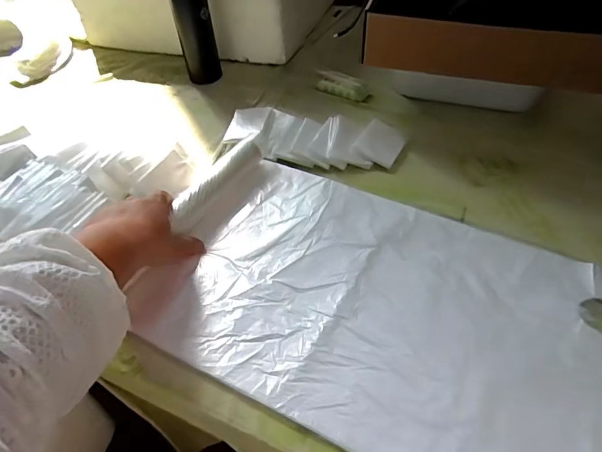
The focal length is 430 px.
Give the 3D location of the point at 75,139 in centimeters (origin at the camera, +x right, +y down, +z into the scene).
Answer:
(-35.5, -13.6, 68.1)

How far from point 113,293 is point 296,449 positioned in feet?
0.70

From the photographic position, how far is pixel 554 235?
53.8 centimetres

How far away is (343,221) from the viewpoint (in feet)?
1.85

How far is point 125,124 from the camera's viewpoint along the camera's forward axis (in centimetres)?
71.9

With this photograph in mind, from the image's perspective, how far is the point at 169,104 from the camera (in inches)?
30.58

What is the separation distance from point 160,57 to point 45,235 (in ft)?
2.19

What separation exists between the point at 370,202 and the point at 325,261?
0.11m

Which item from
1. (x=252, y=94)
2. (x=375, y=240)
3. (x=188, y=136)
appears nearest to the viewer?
(x=375, y=240)

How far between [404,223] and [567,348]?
0.724 ft

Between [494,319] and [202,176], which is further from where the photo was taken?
[202,176]

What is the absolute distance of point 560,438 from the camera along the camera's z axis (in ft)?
1.27

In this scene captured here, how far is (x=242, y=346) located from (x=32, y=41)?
2.891 ft

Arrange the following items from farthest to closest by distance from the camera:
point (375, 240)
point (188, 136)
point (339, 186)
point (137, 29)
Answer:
point (137, 29), point (188, 136), point (339, 186), point (375, 240)

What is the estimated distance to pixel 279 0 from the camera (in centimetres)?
75.5

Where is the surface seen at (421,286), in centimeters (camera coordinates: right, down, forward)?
(13.8, 7.0, 49.8)

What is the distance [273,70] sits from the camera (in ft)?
2.73

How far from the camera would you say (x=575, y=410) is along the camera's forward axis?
1.320ft

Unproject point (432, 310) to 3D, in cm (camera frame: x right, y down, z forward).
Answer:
(14.5, 9.3, 47.7)

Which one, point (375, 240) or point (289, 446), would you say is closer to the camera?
point (289, 446)

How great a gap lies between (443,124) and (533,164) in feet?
0.51

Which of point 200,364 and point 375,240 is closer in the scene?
point 200,364

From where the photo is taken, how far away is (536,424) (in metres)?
0.40
